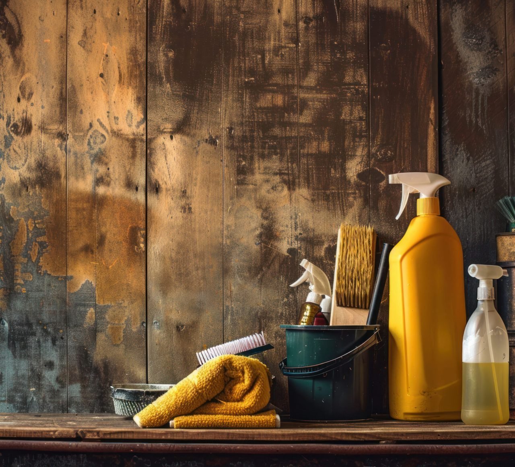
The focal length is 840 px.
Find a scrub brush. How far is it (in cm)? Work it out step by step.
Position in the image: (353, 275)
Endpoints: (348, 325), (358, 226)
Size in the image = sqrt((358 - 348)^2 + (325 - 226)^2) = 100 px
True size: about 15.0 cm
Depth = focal length * true size / size in the image = 840 * 15.0 / 100 = 126.0 cm
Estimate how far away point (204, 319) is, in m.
1.29
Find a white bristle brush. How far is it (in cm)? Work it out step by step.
Position in the image: (236, 348)
Endpoints: (197, 356), (272, 345)
Size in the image = sqrt((272 - 197)^2 + (356 - 345)^2) = 76 px
True size: about 11.1 cm
Depth = focal length * true size / size in the image = 840 * 11.1 / 76 = 122.7 cm
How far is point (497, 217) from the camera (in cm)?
130.2
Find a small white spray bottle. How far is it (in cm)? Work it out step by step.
Position in the image: (485, 356)
Endpoints: (485, 264), (485, 424)
Size in the image = 424 - 264 = 160 px
True size: about 21.8 cm
Depth = focal length * true size / size in the image = 840 * 21.8 / 160 = 114.5 cm
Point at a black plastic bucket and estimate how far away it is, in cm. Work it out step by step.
Position in the image: (329, 371)
Endpoints: (326, 420), (332, 326)
Size in the image = sqrt((332 - 326)^2 + (420 - 326)^2) = 94 px
True size: about 13.0 cm
Depth = focal length * true size / size in the image = 840 * 13.0 / 94 = 116.2 cm
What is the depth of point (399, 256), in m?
1.20
